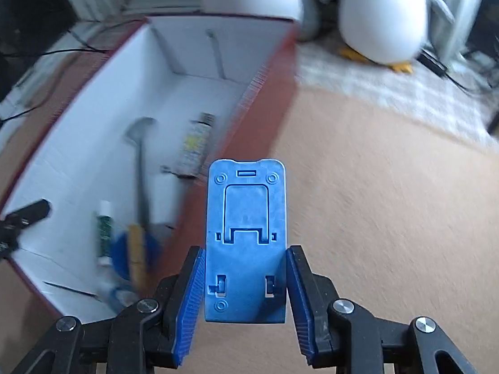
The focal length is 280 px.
Prompt: Teleop here, how wide is the flat blue plastic stand so I can set the jaws?
Response: 0.036 m

Prompt: Which lies at a shorter distance from the camera: the flat blue plastic stand or the dark-red box?
Response: the flat blue plastic stand

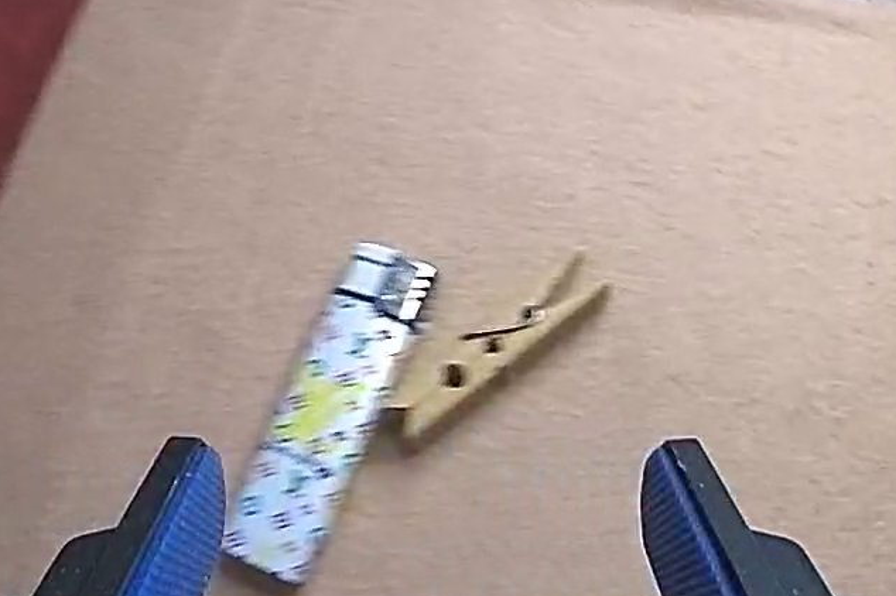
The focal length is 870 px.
Prompt: Teleop here, how wide is the lighter so I can set the jaws?
Response: 0.024 m

